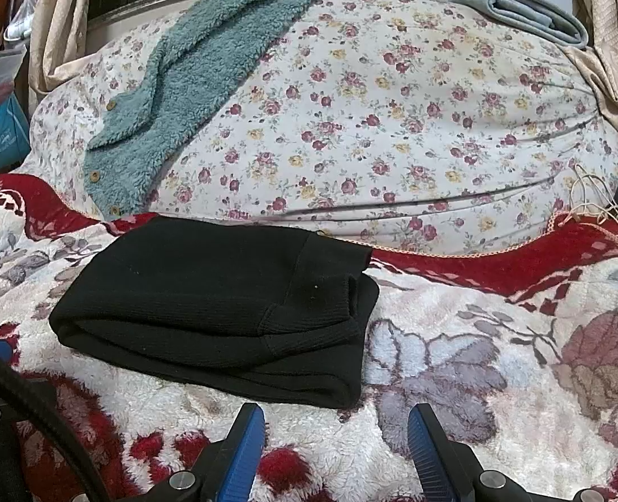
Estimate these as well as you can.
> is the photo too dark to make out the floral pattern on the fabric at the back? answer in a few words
no, it's bright enough
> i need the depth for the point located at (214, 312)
From the viewpoint of this photo, the point located at (214, 312) is 20.1 centimeters away.
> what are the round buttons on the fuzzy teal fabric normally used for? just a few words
fastening it closed
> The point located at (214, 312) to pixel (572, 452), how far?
The actual distance between the point located at (214, 312) and pixel (572, 452) is close to 26.3 centimeters.
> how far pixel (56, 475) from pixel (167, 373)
The direct distance between pixel (56, 475) and pixel (167, 373) works out to 10.8 centimeters.
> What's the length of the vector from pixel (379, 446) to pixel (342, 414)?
Pixel (379, 446) and pixel (342, 414) sit about 2.9 centimeters from each other.
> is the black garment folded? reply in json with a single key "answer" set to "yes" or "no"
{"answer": "yes"}
